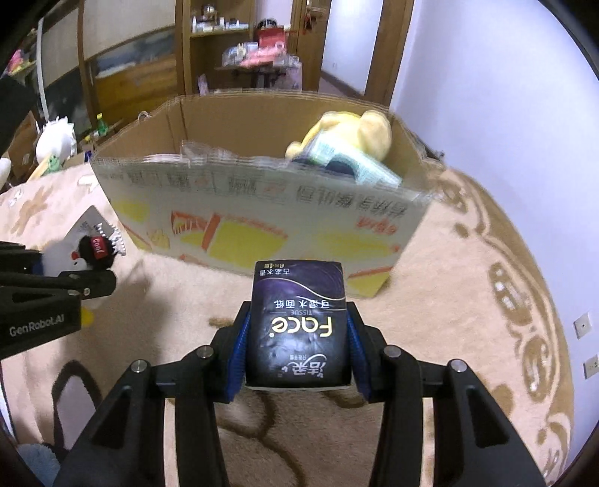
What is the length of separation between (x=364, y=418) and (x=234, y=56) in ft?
4.46

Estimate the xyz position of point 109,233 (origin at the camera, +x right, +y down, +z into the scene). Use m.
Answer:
(-0.141, -0.012, 0.129)

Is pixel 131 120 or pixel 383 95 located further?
pixel 383 95

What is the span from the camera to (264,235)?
0.14 meters

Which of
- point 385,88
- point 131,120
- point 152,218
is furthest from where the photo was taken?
point 385,88

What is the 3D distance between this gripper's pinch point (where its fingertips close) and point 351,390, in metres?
0.07

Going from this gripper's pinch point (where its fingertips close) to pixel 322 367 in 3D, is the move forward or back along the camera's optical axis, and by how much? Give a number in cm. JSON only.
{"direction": "back", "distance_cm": 4.6}

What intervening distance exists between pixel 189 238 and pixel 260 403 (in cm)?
13.0

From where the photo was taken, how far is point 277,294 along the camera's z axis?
0.339 feet

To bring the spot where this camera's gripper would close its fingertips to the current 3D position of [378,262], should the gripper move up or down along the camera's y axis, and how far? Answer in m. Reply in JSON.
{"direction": "up", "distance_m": 0.028}

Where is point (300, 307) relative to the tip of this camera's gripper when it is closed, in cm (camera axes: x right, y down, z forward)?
(0.0, -1.1, -3.0)

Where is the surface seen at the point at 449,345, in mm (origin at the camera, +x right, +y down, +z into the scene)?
(129, 82, 154)

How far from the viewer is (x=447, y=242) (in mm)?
222

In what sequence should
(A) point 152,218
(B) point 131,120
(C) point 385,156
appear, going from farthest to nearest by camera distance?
(B) point 131,120, (C) point 385,156, (A) point 152,218

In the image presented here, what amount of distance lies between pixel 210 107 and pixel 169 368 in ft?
0.82

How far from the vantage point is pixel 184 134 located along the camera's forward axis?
0.759ft

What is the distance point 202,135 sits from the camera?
236 millimetres

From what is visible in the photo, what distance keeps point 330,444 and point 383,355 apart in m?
0.10

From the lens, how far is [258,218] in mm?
132

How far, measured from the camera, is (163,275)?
182mm

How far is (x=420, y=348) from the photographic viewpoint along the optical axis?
0.15 meters

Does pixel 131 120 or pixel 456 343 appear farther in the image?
pixel 131 120

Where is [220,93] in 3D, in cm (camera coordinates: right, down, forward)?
(-8.3, -16.5, 19.6)

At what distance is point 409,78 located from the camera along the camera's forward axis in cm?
133.6

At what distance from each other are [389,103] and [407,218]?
82.04 inches

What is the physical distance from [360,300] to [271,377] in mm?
117

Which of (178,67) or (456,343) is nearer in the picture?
(456,343)
